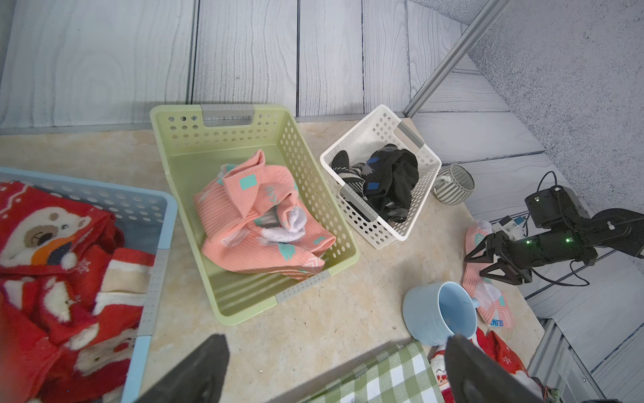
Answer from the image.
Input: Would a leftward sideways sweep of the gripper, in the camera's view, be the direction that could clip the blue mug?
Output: no
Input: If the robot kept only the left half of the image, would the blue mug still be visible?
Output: no
